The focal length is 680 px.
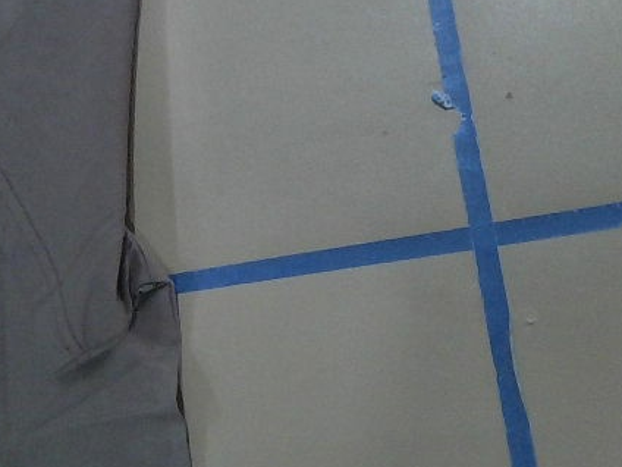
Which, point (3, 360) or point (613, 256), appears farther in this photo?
point (3, 360)

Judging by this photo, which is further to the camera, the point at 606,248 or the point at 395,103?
the point at 395,103

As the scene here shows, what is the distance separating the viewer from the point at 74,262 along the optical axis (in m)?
0.329

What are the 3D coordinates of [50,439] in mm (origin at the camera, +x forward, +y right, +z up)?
(336, -129, -102)

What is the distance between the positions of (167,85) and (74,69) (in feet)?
0.179

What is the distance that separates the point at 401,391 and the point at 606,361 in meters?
0.082

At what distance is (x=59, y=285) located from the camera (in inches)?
13.08

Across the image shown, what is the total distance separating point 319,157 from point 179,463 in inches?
6.13

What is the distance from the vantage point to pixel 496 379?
28.9 cm

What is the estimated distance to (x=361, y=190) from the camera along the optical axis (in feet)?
1.004

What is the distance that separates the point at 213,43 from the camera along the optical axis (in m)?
0.328

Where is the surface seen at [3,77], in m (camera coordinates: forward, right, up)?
(0.356, -0.167, 0.085)

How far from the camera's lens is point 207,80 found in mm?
328

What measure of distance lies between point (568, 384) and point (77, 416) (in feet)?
0.739

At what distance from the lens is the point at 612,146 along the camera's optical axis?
0.928 feet

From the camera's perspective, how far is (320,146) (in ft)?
1.023

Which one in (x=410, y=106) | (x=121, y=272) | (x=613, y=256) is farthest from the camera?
(x=121, y=272)

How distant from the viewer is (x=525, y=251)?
289 mm

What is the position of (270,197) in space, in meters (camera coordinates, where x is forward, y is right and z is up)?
(0.316, -0.019, 0.017)

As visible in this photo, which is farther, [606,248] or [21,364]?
[21,364]

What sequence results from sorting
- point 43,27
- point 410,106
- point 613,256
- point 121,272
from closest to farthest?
point 613,256 < point 410,106 < point 121,272 < point 43,27

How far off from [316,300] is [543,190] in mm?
108

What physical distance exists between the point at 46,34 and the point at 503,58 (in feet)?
0.767
